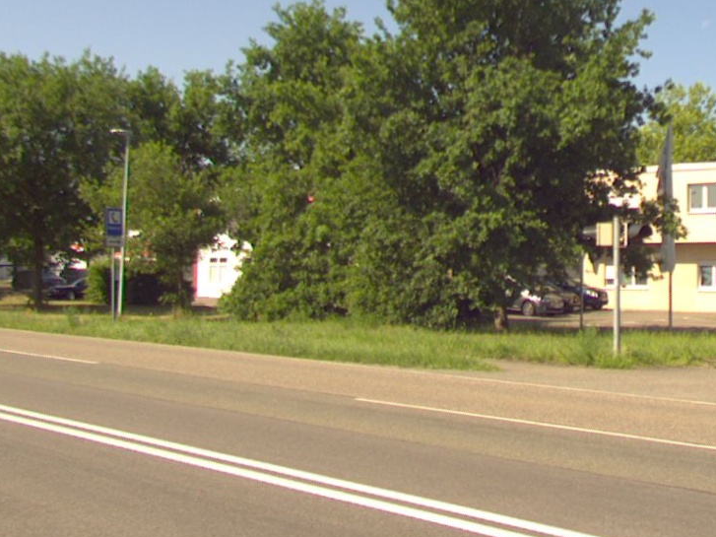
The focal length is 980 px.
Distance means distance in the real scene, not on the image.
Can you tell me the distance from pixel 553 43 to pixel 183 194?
1483cm

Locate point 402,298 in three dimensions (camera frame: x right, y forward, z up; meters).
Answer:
(1.11, 23.59, -0.67)

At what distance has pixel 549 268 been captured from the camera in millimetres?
23185

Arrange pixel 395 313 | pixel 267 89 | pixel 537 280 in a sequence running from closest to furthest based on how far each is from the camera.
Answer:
pixel 537 280
pixel 395 313
pixel 267 89

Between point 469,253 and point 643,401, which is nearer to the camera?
point 643,401

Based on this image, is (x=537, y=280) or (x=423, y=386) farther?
(x=537, y=280)

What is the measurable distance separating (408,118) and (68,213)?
860 inches

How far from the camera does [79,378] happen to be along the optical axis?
13.5 meters

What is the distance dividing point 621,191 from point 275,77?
744 inches

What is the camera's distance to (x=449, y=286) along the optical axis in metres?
23.8

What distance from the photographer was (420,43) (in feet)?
84.4

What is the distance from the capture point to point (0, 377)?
1296 cm

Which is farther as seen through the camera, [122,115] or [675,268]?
[122,115]

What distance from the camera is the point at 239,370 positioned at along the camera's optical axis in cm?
1454

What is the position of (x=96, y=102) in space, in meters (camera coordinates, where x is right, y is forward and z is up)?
(-10.62, 41.67, 6.64)

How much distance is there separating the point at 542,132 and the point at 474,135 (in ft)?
5.20

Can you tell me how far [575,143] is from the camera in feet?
73.9

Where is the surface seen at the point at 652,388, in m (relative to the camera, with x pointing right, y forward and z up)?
(4.01, 13.03, -1.59)

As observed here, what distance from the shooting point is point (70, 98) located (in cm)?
4395

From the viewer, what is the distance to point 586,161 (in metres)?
21.9

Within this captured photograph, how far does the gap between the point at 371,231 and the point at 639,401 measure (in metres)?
14.1

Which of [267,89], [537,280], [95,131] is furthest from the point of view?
[95,131]

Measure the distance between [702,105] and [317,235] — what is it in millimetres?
43553
